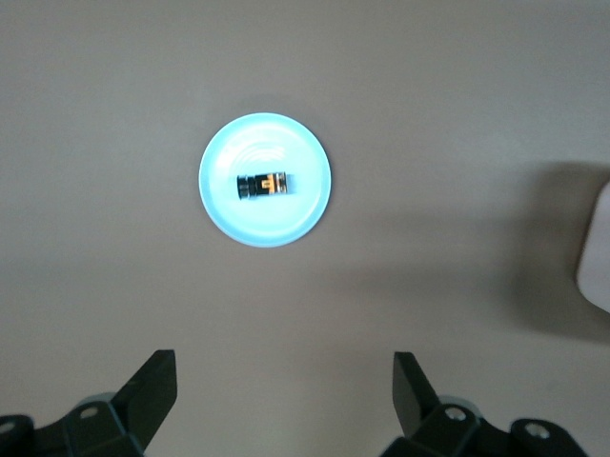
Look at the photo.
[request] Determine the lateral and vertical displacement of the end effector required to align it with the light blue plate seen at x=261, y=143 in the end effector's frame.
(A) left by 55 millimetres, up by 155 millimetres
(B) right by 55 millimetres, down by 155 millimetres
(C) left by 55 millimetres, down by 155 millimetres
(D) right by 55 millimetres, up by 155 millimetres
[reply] A
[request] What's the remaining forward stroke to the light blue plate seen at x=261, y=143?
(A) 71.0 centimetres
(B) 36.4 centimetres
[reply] B
